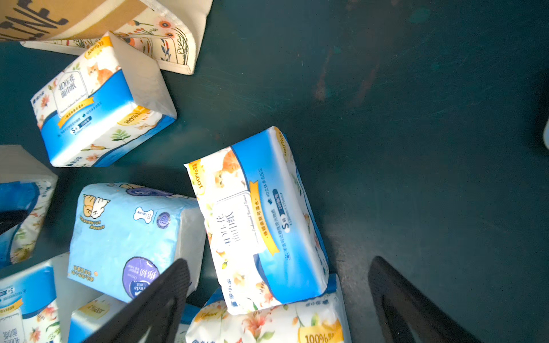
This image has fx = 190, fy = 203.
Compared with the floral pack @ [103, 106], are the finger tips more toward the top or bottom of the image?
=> bottom
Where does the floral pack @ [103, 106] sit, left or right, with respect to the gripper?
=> left
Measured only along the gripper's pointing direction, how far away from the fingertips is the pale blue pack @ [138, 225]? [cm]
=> 8.3
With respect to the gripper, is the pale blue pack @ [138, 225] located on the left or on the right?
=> left
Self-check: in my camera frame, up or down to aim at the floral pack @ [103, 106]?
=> up
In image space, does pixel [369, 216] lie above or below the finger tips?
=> above
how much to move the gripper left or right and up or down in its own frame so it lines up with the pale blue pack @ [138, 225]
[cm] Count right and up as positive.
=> -13.9, -5.2
